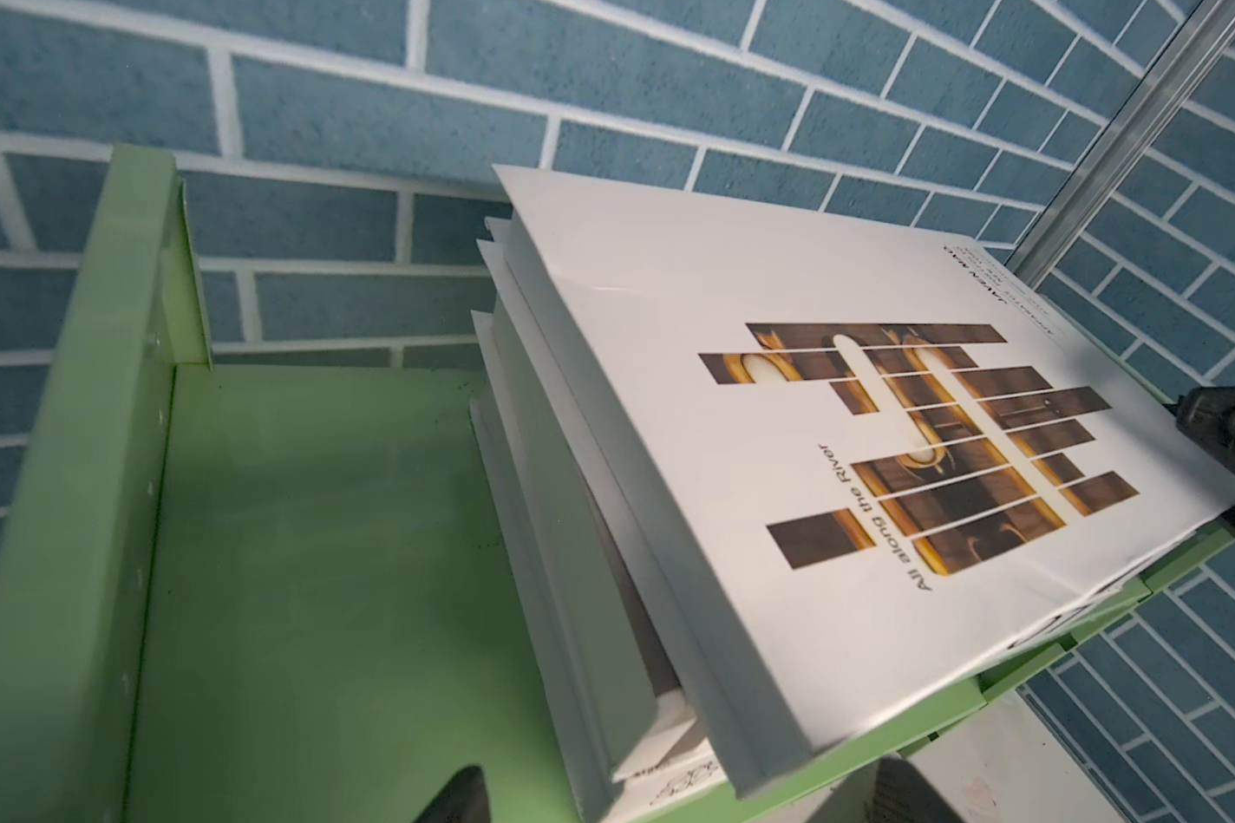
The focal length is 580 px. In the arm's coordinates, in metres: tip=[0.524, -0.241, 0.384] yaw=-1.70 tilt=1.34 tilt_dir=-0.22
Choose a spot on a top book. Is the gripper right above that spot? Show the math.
Top book: at (896, 472)
Where the gripper would land: (674, 789)
Error right in the image: about 0.059 m
Error up in the image: about 0.077 m
Image right, in the arm's axes = (cos(yaw), sin(yaw)) = (cos(-1.70), sin(-1.70)) = (-0.129, -0.992)
Image up, in the arm's axes = (-sin(yaw), cos(yaw)) = (0.992, -0.129)
Move = error right * image right + error up * image up = 0.059 * (-0.129, -0.992) + 0.077 * (0.992, -0.129) = (0.069, -0.068) m
Target = tip + move = (0.524, -0.241) + (0.069, -0.068) = (0.593, -0.309) m
Distance to move = sqrt(0.069^2 + (-0.068)^2) = 0.097 m
Lined up (within 0.02 m)? 0.097 >= 0.02, so no
